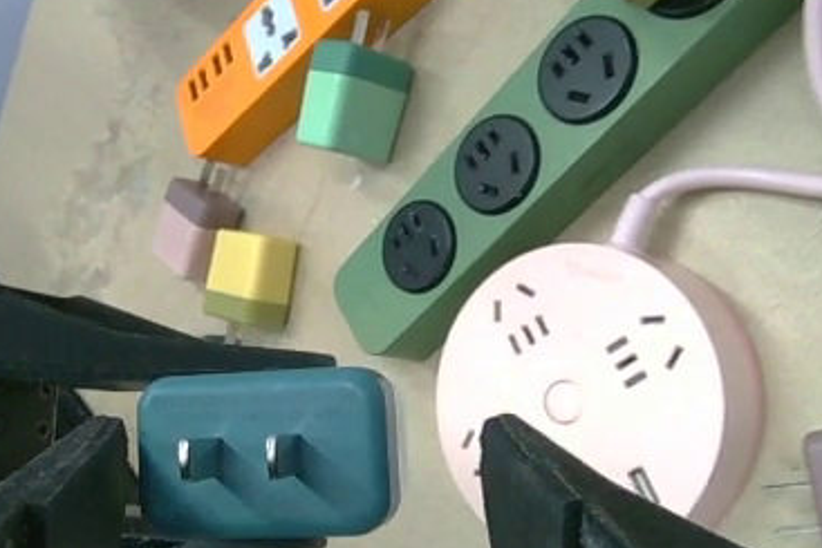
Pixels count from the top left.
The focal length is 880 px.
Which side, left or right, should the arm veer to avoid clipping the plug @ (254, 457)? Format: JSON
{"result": "right"}
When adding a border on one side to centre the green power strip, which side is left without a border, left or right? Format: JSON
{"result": "left"}
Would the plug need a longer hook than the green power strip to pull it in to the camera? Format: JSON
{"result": "no"}
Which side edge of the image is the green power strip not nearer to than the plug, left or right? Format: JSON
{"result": "left"}
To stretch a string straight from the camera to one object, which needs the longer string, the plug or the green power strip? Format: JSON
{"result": "the green power strip"}
